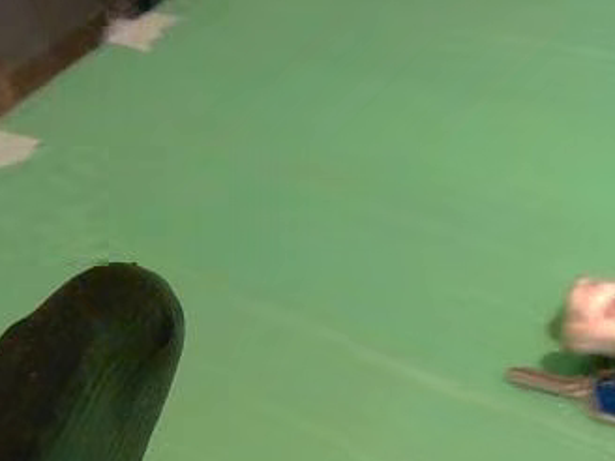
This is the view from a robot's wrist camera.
Seen from the camera, the point at [563, 312] lies at a depth of 0.302 m.
Seen from the camera, the point at [203, 68] lies at a depth of 0.483 m.
Seen from the camera, the point at [460, 257] lies at a depth of 0.332 m.
Seen from the camera, the point at [394, 113] lies at a depth of 0.417 m.
Seen from the camera, the point at [244, 130] lies at a depth of 0.428 m.
Seen from the camera, the point at [109, 222] lies at a depth of 0.389 m.
